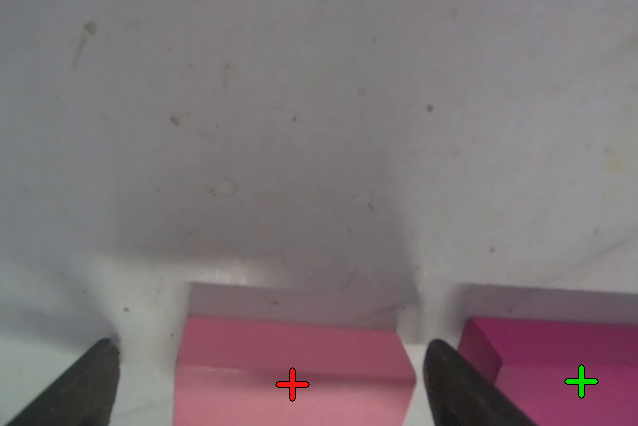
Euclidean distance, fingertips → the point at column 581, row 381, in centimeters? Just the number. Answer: 8
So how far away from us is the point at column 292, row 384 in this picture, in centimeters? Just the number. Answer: 8
